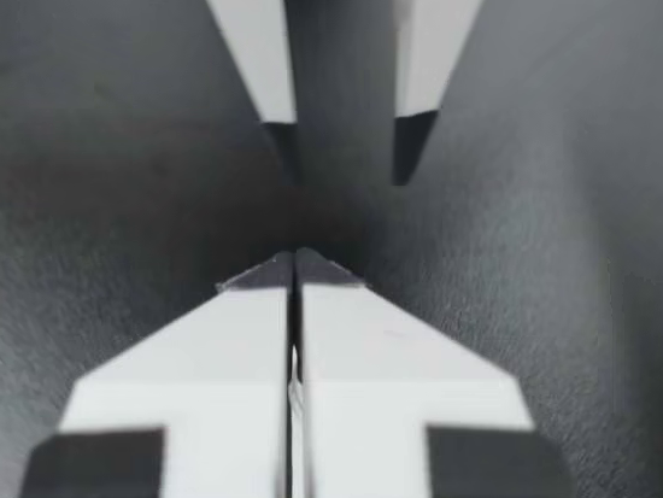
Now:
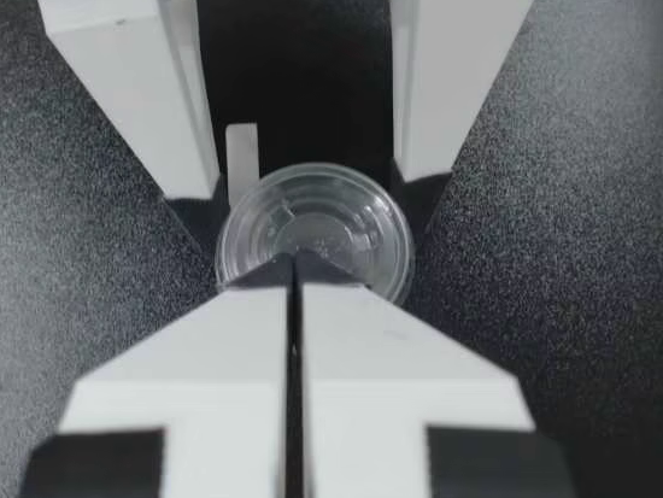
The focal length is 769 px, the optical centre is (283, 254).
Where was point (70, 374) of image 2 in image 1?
hidden
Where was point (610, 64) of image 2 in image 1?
[565, 261]
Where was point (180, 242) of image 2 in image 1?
hidden
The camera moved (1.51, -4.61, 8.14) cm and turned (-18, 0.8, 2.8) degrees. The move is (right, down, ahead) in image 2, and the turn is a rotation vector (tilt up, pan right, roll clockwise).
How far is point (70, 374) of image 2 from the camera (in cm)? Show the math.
Match in image 1: hidden, so can't triangulate
Estimated depth: about 20.3 cm
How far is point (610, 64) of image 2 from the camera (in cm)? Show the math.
Match in image 1: (565, 261)
Lens distortion: small
Without the rotation = (565, 261) rotated by (18, -0.8, -2.8) degrees = (561, -2)
Disparity in y = -2 - 64 = -66 px
Pixels from centre = -2 - 254 = -256 px
Depth = (focal length * move down - pixels from centre * move ahead) / disparity = (769 * (-4.61) - (-256) * 8.14) / (-66) = (-3545.09 - (-2083.84)) / (-66) = -1461.25 / (-66) = 22.1 cm
